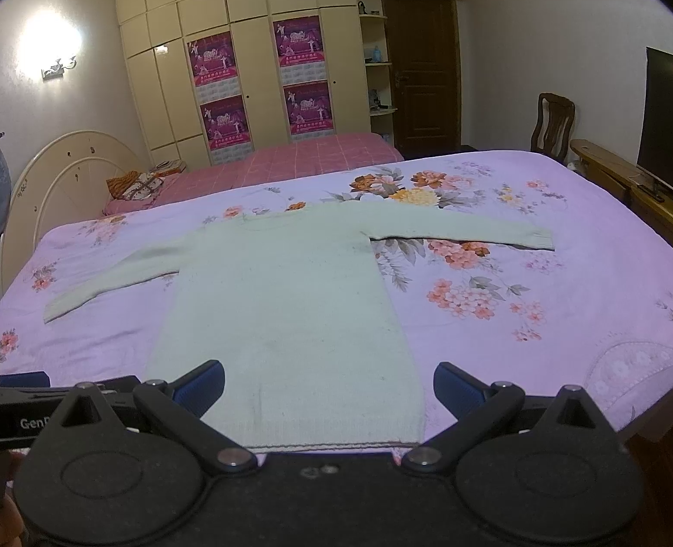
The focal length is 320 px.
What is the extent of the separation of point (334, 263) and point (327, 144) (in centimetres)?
182.2

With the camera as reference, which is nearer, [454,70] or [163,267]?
[163,267]

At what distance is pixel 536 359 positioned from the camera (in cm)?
31.2

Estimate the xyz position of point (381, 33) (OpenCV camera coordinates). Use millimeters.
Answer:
(458, -2424, 2569)

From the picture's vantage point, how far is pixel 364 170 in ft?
2.908

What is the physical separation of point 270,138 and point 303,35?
3.287 feet

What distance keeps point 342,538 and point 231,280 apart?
53.4 cm

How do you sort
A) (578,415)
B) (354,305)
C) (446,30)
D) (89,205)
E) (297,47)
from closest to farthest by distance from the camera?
(578,415), (354,305), (89,205), (297,47), (446,30)

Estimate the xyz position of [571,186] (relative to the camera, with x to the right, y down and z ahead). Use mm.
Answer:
(635, -244, 681)

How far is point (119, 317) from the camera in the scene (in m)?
0.490

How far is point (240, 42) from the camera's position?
2.119m

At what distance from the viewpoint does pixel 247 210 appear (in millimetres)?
762

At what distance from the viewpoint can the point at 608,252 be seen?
0.443m

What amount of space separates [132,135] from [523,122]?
3422mm

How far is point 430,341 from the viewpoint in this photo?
14.47 inches

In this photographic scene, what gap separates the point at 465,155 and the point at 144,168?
258.2 cm

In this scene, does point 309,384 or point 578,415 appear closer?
point 578,415

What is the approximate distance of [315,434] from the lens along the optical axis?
293mm

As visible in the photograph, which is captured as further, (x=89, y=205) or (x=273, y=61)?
(x=273, y=61)

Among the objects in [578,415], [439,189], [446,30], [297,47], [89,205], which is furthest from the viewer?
[446,30]

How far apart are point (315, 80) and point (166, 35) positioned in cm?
143.1

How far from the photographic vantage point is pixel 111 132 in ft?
6.058

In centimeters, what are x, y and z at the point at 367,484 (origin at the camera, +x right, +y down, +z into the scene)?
(0.6, 3.7, 4.8)
